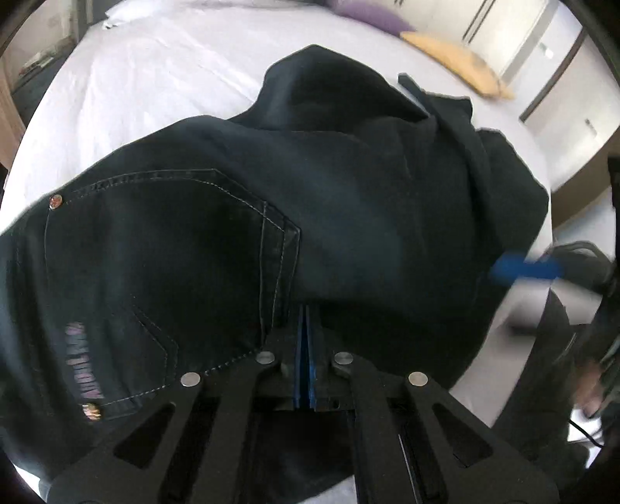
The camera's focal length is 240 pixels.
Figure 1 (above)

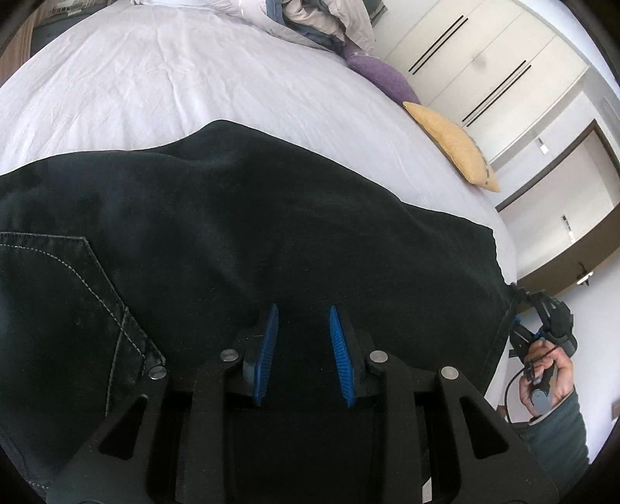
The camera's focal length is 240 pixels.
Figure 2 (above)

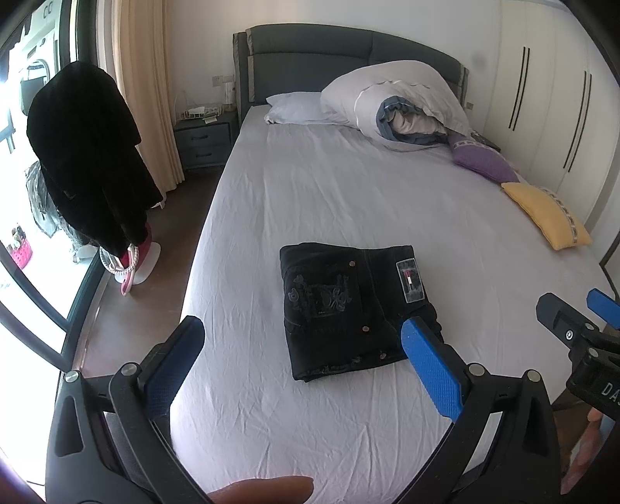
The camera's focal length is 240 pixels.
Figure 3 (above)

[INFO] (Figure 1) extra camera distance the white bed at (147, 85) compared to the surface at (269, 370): 225 millimeters.
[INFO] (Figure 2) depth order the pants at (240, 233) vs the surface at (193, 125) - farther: The surface at (193, 125).
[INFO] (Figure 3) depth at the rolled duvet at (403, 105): 832 millimeters.
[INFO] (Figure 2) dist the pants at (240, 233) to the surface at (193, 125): 149 millimeters.
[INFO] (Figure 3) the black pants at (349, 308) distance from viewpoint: 360 millimeters.
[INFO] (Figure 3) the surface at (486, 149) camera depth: 880 millimeters.
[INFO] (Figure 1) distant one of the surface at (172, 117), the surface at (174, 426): The surface at (172, 117).
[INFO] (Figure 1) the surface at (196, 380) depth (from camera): 67 millimeters.
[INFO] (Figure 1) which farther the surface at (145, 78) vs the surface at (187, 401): The surface at (145, 78).
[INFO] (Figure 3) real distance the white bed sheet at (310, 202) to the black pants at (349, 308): 320 millimeters.
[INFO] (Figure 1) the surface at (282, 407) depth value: 65 millimeters.
